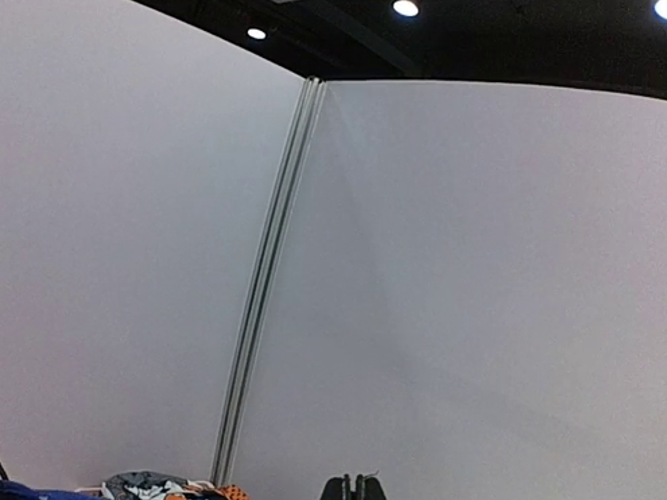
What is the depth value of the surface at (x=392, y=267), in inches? 27.6 in
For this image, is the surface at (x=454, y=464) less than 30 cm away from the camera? no
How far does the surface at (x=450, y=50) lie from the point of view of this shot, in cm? 325.3 cm
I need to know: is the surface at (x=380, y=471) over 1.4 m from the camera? no
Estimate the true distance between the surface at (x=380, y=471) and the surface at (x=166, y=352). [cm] 42.9 cm
